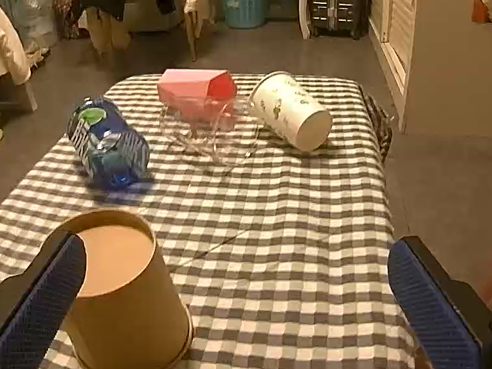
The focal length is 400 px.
**Which side of the image would the pink box at (197, 95) move toward on its way to the white paper cup at (283, 106), the left or the right?
(a) left
(b) right**
b

**Does the width of the white paper cup at (283, 106) fall short of 140 mm?
(a) Yes
(b) No**
a

**In the photo, is the pink box at (197, 95) right or left of the blue bottle at (114, 153)?
(a) left
(b) right**
b

**Tell me if the blue bottle at (114, 153) is up or down from the pink box at (197, 95) in this photo.
(a) down
(b) up**
a

